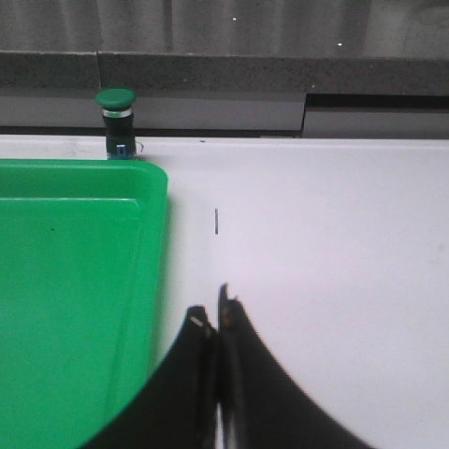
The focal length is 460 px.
<question>If every pixel's x were replaced by width minus x, which side would the green button at pixel (111,98) land on, left or right?</question>
<answer>right</answer>
<question>Suppose the gripper grabbed at its current spot and missed the green button at pixel (111,98); from the camera's view, was the miss to the left or right of the green button at pixel (111,98)?</question>
<answer>right</answer>
